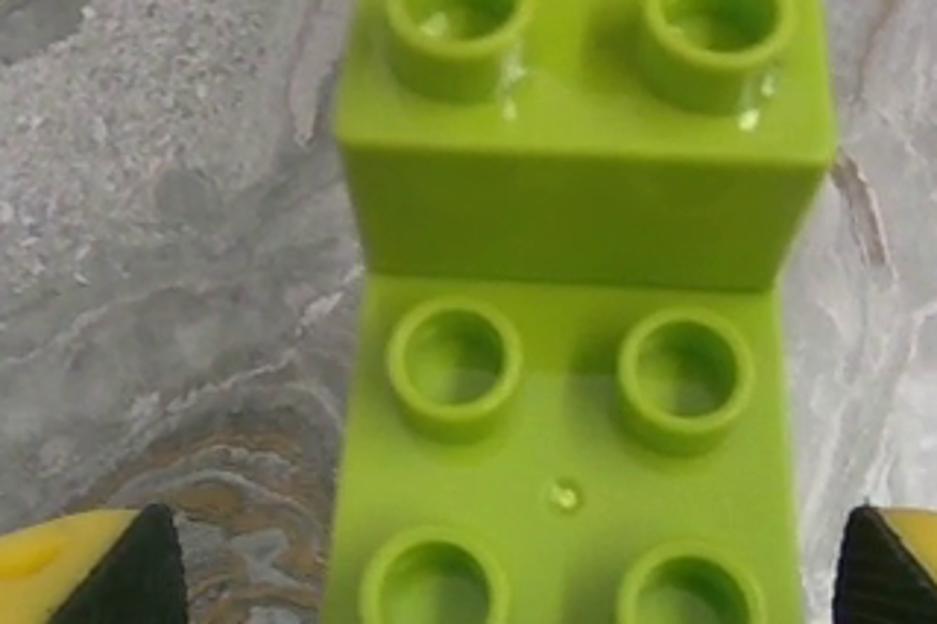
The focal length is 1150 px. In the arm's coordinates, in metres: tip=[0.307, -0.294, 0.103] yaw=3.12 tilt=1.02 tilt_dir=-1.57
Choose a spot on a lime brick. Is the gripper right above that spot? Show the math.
Lime brick: pixel (566, 558)
Where the gripper would land: (507, 574)
Error right in the picture ~ 0.005 m
Error up in the picture ~ -0.003 m
Picture right, in the arm's axes = (cos(yaw), sin(yaw)) = (cos(3.12), sin(3.12)) = (-1.000, 0.022)
Picture up, in the arm's axes = (-sin(yaw), cos(yaw)) = (-0.022, -1.000)
Move = error right * picture right + error up * picture up = 0.005 * (-1.000, 0.022) + (-0.003) * (-0.022, -1.000) = (-0.005, 0.003) m
New position = tip + move = (0.307, -0.294) + (-0.005, 0.003) = (0.302, -0.291) m
Distance to move = sqrt((-0.005)**2 + 0.003**2) = 0.006 m
Lined up (within 0.02 m)? 0.006 < 0.02, so yes
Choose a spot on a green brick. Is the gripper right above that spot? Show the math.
Green brick: pixel (584, 74)
Where the gripper would land: (507, 574)
Error right in the picture ~ 0.008 m
Error up in the picture ~ 0.023 m
Picture right, in the arm's axes = (cos(yaw), sin(yaw)) = (cos(3.12), sin(3.12)) = (-1.000, 0.022)
Picture up, in the arm's axes = (-sin(yaw), cos(yaw)) = (-0.022, -1.000)
Move = error right * picture right + error up * picture up = 0.008 * (-1.000, 0.022) + 0.023 * (-0.022, -1.000) = (-0.009, -0.023) m
New position = tip + move = (0.307, -0.294) + (-0.009, -0.023) = (0.298, -0.317) m
Distance to move = sqrt((-0.009)**2 + (-0.023)**2) = 0.025 m
Lined up (within 0.02 m)? 0.025 >= 0.02, so no
